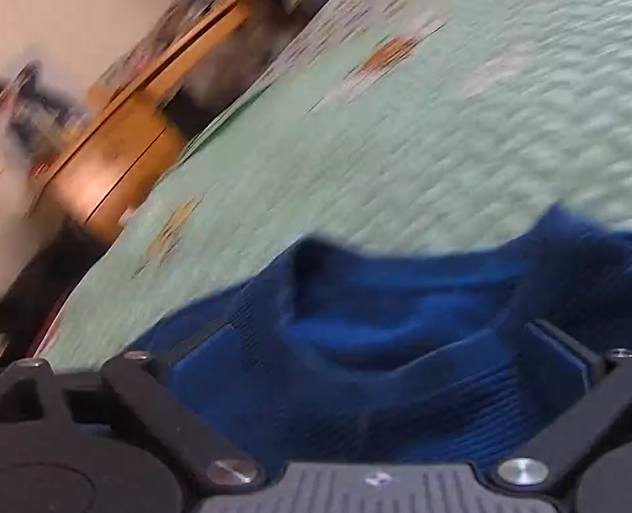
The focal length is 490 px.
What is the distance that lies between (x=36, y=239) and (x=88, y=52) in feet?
2.740

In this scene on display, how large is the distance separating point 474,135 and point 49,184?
1.367m

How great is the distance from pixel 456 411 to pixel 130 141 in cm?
151.5

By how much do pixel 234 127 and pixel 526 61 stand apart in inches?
22.68

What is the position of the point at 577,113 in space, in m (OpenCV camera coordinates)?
(0.124, -0.067, 0.207)

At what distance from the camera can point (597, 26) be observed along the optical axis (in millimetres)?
242

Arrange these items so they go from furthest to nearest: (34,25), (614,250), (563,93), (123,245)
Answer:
(34,25), (123,245), (563,93), (614,250)

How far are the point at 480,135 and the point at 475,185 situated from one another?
4.4cm

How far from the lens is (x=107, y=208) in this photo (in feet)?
4.541

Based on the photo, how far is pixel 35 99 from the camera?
1.696 metres

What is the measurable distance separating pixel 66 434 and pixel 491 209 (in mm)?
192

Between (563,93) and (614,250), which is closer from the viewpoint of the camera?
(614,250)

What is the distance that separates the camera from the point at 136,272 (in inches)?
23.57

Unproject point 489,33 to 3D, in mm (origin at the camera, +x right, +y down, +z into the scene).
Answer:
(135, -177, 350)

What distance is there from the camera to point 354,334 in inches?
7.38

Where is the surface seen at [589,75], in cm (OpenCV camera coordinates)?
(14.2, -9.3, 21.9)

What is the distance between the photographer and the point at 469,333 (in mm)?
155

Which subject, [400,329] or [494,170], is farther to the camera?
[494,170]

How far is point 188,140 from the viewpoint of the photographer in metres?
1.615

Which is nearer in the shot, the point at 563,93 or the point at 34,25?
the point at 563,93

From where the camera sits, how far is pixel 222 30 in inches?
66.99

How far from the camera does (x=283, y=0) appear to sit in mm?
2019

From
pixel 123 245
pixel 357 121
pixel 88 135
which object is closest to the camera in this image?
pixel 357 121
